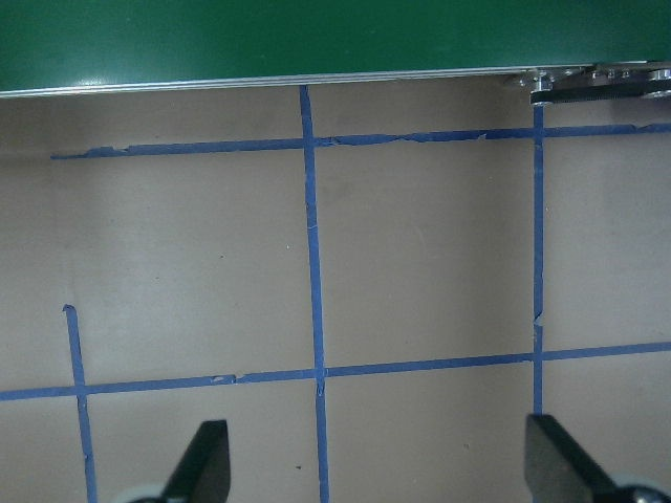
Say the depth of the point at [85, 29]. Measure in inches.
approx. 15.6 in
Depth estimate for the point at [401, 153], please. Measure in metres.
approx. 0.496 m
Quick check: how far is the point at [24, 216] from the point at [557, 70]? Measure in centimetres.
approx. 51.8 cm
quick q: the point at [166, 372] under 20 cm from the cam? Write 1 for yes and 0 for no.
0
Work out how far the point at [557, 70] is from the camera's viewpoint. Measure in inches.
approx. 17.0 in
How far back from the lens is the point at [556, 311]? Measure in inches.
approx. 20.8 in
